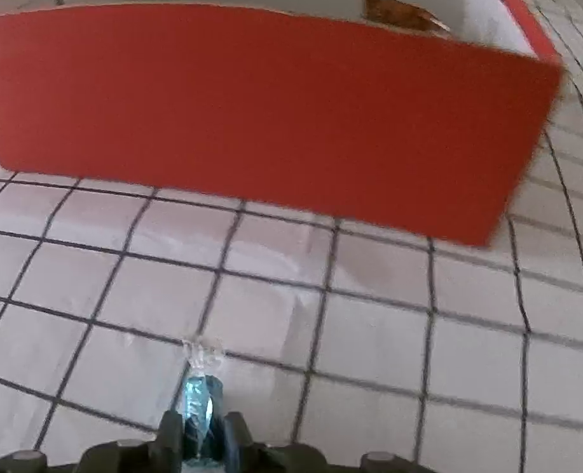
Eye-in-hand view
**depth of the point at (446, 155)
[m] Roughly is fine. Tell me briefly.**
0.18 m or so.

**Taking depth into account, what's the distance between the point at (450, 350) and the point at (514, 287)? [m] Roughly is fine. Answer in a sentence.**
I get 0.05 m.

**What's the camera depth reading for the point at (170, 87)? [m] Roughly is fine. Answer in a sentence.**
That's 0.18 m.

